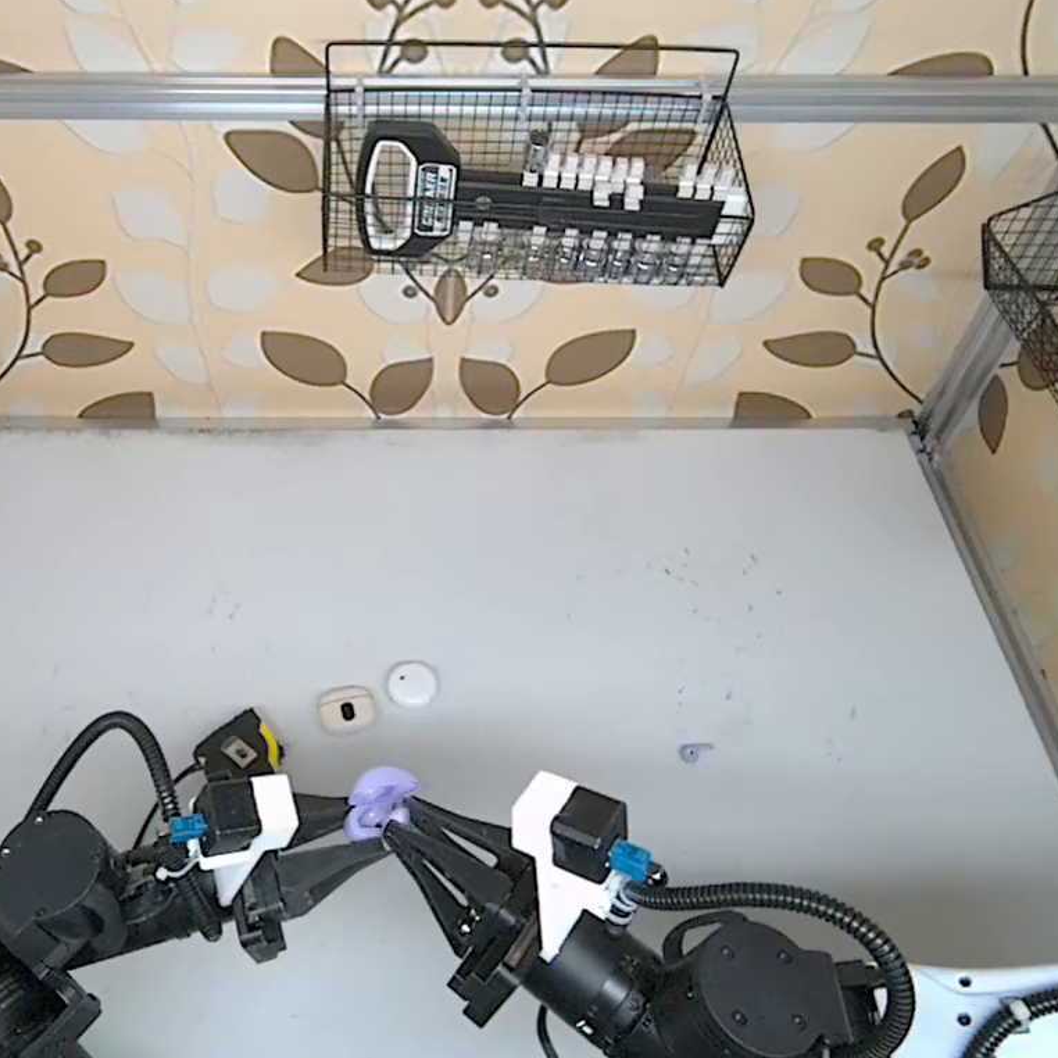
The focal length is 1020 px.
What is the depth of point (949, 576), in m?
1.091
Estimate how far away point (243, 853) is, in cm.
53.4
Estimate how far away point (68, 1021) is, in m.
0.554
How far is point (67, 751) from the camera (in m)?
0.613
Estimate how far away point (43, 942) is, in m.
0.533
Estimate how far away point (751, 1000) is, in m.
0.441
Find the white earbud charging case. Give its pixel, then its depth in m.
(413, 683), 0.984 m
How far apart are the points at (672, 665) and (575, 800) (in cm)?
56.9
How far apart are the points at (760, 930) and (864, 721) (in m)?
0.591
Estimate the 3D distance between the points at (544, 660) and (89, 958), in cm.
55.9
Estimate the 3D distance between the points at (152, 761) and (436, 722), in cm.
47.0
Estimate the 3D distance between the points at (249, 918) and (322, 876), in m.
0.047
